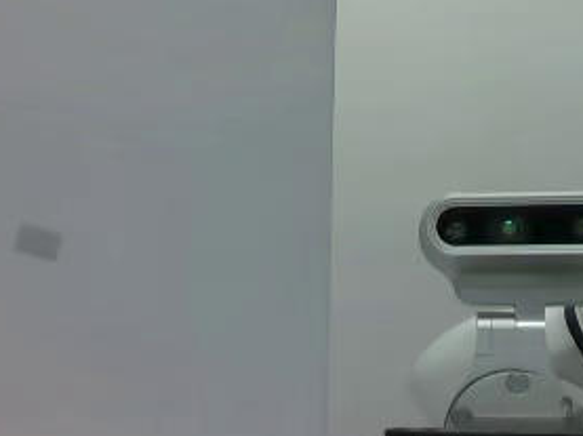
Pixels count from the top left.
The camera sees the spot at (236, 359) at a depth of 88.4 cm.
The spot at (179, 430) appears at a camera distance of 88.6 cm.
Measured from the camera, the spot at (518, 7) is 169.6 cm away.
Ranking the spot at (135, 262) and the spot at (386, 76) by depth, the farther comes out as the spot at (386, 76).
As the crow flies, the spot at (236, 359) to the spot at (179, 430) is 6.2 cm.
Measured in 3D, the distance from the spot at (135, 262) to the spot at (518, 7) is 95.8 cm.
